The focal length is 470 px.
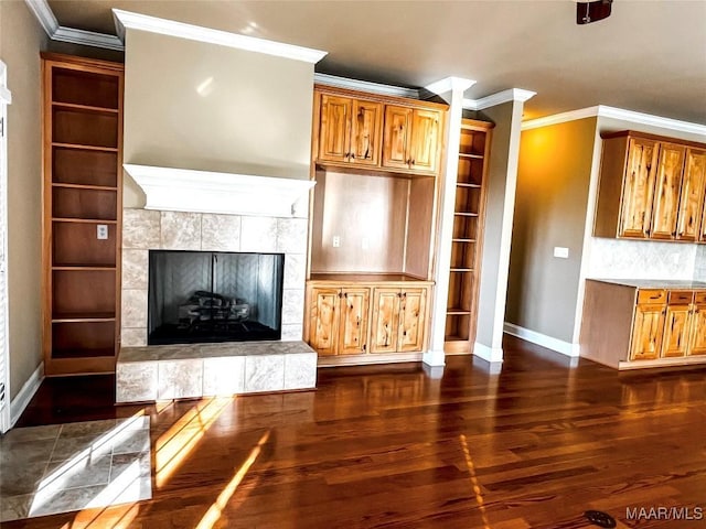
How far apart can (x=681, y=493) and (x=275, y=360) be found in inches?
107

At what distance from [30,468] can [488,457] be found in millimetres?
2560

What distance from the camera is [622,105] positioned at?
5.04 metres

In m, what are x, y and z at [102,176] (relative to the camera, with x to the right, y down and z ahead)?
(-2.19, -0.76, 4.11)

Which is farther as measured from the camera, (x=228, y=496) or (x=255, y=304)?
(x=255, y=304)

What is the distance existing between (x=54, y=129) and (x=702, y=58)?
517 cm

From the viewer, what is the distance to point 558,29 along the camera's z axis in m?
3.21

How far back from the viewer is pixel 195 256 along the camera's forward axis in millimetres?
3869

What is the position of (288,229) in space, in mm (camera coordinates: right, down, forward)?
(-551, -297, 4027)

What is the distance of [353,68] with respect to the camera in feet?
14.3

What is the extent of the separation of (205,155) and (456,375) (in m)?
2.97

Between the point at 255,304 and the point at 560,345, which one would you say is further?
the point at 560,345

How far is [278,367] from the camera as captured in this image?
12.3ft

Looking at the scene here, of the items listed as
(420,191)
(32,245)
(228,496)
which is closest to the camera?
(228,496)

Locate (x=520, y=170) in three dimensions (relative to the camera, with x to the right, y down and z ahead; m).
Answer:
(2.23, -1.26, 6.30)

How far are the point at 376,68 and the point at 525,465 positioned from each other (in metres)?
3.43

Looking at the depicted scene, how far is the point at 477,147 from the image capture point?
5.20 metres

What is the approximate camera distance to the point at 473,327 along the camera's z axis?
5.23 m

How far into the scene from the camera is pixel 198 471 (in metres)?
2.56

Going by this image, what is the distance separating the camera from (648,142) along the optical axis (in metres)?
5.13

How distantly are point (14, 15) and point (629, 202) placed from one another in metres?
5.62

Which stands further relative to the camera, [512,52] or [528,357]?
[528,357]

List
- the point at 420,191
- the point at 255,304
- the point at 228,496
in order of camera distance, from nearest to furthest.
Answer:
the point at 228,496 < the point at 255,304 < the point at 420,191
